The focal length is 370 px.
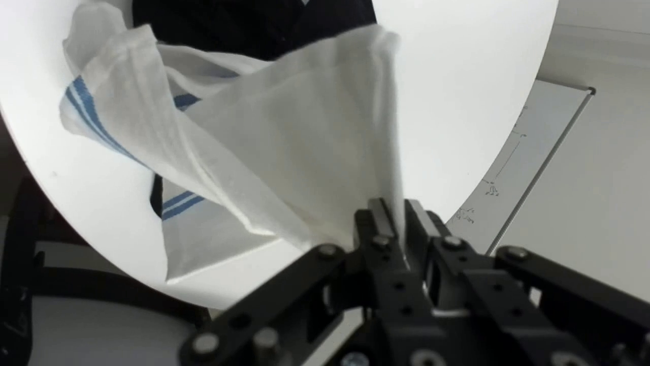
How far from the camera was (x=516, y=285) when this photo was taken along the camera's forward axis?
0.098 metres

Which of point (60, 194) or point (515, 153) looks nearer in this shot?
point (60, 194)

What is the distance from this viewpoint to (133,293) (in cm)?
72.0

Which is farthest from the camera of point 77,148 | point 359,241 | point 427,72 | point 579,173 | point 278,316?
point 579,173

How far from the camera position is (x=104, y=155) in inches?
16.73

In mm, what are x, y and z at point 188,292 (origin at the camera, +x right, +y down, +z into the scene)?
(-204, 159, 551)

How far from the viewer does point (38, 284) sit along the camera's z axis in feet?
1.973

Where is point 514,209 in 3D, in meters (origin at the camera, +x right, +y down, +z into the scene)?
(0.727, 0.097, 1.440)

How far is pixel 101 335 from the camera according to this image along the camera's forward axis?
1.925 ft

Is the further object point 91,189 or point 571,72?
point 571,72

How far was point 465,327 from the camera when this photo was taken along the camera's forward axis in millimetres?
92

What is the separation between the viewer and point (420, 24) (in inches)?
22.99

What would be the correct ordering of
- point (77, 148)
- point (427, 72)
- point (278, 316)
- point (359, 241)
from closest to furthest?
point (278, 316) → point (359, 241) → point (77, 148) → point (427, 72)

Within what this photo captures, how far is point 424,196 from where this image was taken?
0.785 m

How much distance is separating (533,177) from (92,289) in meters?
1.451

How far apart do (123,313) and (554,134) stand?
1.512 metres

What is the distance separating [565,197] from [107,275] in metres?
1.442

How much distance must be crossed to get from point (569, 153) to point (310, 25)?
1.291m

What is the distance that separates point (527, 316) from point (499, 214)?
59.93 inches

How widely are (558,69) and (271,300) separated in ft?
5.698

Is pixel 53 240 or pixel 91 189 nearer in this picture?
pixel 91 189

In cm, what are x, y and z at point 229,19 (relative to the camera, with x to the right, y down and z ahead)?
(-11.1, -18.9, 42.7)

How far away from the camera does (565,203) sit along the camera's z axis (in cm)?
134.6
